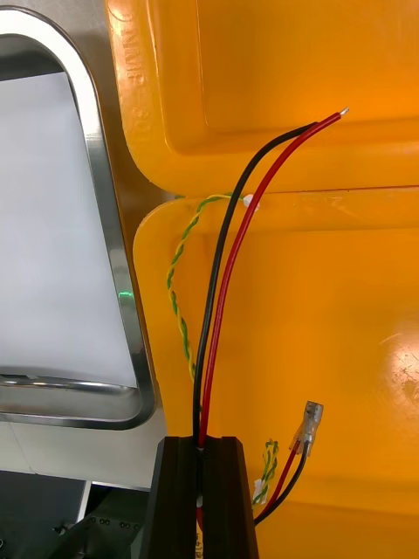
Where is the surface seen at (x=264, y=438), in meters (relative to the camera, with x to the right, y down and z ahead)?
(0.050, 0.128, 0.274)

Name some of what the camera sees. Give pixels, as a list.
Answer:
- twisted green-yellow cable (175,260)

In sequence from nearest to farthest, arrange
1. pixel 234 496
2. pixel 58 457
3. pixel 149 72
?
pixel 234 496, pixel 149 72, pixel 58 457

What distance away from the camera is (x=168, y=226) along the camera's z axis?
0.463ft

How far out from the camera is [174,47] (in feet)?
0.440

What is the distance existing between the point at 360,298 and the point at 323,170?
0.114 meters

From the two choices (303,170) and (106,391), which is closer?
(303,170)

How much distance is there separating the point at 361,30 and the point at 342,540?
0.351 meters

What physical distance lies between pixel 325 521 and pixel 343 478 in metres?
0.046

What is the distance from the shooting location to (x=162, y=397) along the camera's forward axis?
0.607ft

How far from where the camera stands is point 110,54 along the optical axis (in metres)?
0.177

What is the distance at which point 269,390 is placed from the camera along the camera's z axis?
25.2cm

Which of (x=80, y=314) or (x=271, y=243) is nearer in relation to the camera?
(x=271, y=243)

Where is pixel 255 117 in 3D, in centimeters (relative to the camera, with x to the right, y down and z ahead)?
(2.8, -8.4, 17.8)

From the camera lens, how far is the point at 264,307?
0.224 meters

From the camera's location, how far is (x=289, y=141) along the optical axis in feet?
0.403

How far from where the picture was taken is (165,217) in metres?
0.139

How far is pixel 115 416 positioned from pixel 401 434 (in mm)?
210
